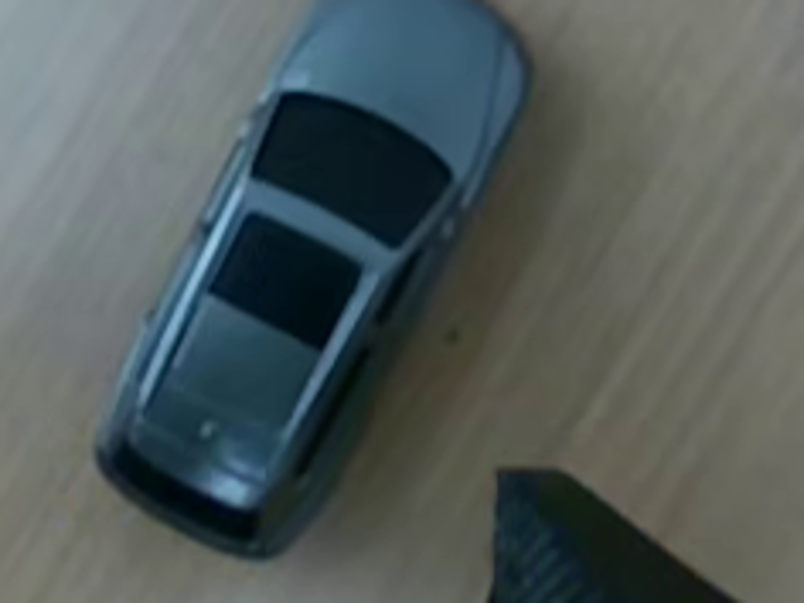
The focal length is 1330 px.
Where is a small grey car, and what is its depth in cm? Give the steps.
Location: (311, 257)
Endpoints: (209, 201), (421, 309)
Apparent size = √((421 − 209)² + (309 − 201)²) = 238 px
Physical size ≈ 2.5 cm
Distance from the camera = focal length × physical size ÷ apparent size = 1330 × 2.5 ÷ 238 = 14.0 cm
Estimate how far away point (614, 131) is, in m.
0.148
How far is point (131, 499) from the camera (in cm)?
14.4
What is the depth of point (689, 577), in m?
0.092
